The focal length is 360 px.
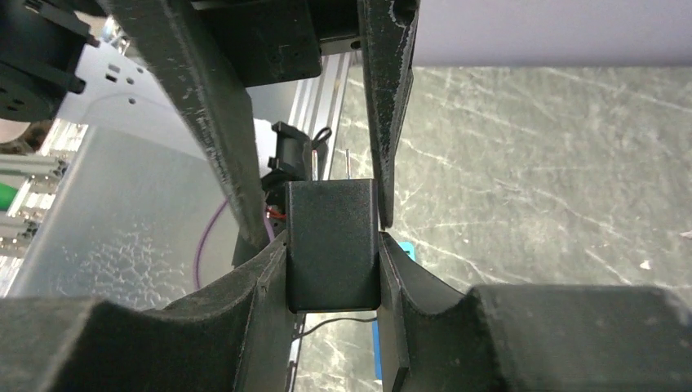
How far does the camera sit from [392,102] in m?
0.121

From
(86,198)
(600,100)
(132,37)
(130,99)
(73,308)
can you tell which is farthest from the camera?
(86,198)

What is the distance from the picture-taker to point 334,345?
0.469m

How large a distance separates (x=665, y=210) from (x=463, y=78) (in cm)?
34.6

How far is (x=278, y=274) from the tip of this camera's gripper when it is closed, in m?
0.048

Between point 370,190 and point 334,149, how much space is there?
474mm

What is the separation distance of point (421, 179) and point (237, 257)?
0.303m

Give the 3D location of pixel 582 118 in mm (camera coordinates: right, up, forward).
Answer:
(355, 116, 542)

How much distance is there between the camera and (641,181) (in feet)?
1.613

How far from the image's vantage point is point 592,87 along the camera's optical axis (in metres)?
0.560

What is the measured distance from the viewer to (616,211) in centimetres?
48.1

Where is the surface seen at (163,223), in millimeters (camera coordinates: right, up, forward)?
(-309, -48, 577)

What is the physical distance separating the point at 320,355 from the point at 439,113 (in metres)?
0.410

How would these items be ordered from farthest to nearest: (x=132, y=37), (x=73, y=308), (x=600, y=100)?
(x=600, y=100), (x=132, y=37), (x=73, y=308)

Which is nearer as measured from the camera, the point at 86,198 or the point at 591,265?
the point at 591,265

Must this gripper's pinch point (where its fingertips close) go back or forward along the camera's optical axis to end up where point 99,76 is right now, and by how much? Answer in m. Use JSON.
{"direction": "forward", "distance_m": 0.145}

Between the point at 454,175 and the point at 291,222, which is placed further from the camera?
the point at 454,175

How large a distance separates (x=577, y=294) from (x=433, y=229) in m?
0.487

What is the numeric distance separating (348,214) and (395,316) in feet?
0.148

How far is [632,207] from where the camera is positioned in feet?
1.573

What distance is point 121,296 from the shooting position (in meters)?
0.538

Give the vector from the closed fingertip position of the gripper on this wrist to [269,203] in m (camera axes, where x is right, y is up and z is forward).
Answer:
(-0.105, 0.006, 0.323)

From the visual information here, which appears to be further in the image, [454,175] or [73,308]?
[454,175]

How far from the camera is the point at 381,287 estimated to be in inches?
4.53

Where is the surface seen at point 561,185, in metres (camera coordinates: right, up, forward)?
(0.300, 0.012, 0.506)

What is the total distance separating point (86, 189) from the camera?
0.631 meters

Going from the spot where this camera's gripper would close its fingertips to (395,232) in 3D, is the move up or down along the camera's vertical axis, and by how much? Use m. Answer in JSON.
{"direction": "down", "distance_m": 0.037}
